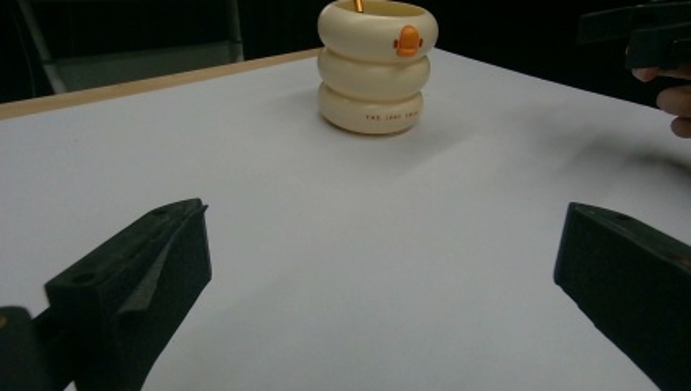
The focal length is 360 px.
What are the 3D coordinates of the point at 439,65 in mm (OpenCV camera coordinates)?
(138, -193, 524)

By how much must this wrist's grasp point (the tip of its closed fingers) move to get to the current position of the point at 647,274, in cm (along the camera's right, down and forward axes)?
(4.8, 0.8, -4.6)

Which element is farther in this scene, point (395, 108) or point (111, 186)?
point (395, 108)

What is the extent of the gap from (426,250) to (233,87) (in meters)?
0.303

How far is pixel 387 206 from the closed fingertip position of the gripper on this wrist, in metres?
0.131

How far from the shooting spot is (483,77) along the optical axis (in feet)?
1.626

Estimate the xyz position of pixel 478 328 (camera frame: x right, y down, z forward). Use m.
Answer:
(0.064, 0.064, 0.171)

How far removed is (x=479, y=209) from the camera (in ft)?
0.818

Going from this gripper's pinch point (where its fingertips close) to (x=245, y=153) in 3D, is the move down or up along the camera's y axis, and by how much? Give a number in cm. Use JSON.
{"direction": "up", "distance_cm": 4.1}

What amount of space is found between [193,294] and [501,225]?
210 mm

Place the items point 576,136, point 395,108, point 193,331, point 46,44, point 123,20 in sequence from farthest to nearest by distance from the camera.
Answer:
1. point 123,20
2. point 46,44
3. point 576,136
4. point 395,108
5. point 193,331

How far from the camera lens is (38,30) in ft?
4.021

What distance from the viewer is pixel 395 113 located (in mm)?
307

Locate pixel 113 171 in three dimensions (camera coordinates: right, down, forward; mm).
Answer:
(-167, -17, 252)

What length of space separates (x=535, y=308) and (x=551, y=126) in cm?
26.3

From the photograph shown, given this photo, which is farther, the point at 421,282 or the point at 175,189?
the point at 175,189

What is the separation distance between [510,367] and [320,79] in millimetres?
377

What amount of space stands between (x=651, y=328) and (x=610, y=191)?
0.266m

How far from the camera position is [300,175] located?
26.6cm

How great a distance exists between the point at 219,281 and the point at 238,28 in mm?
1768

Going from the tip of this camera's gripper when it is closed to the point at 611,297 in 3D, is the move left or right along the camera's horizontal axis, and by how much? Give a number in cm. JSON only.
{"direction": "right", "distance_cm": 4.7}

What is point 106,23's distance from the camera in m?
1.354

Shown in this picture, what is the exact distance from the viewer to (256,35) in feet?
5.691

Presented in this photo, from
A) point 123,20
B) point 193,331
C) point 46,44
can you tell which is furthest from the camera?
point 123,20

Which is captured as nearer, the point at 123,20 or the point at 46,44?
the point at 46,44

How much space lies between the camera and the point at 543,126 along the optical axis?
0.374 m

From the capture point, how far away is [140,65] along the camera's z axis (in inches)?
59.24
